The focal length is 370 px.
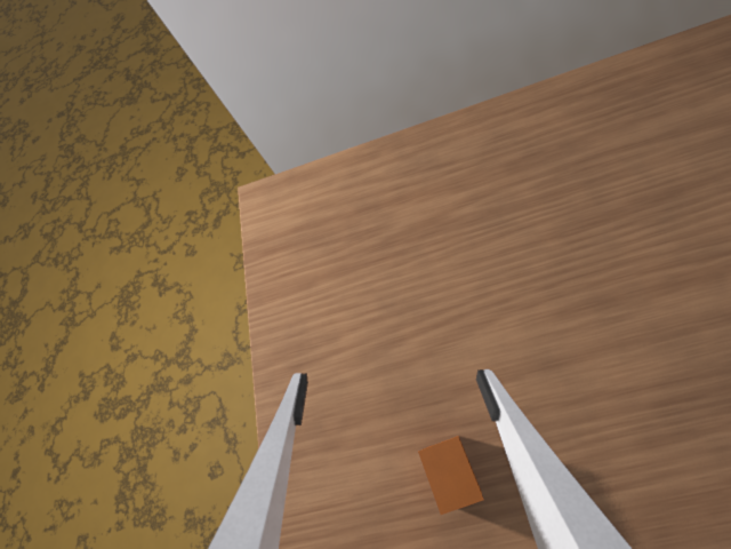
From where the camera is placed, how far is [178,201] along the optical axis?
1.549 metres

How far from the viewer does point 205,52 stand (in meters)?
0.465

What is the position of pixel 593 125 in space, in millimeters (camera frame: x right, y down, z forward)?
(234, -153, 381)

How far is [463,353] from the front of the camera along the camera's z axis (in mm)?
327

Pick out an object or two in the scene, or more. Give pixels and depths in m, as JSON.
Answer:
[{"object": "block", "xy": [450, 475], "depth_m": 0.257}]

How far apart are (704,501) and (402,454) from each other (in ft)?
0.682

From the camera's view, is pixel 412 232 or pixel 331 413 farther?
pixel 412 232

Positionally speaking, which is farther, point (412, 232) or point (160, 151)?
point (160, 151)

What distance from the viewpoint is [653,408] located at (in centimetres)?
27.9

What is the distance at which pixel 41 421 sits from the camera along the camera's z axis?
1.302m

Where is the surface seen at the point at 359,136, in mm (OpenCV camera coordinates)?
(-11, -238, 643)

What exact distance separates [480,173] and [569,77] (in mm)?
154

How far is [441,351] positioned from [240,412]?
0.992m

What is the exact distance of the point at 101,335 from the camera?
4.533 feet

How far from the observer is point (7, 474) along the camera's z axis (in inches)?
49.41

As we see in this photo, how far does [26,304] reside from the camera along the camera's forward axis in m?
1.534

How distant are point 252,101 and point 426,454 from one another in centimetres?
51.3

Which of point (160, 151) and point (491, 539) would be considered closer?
point (491, 539)
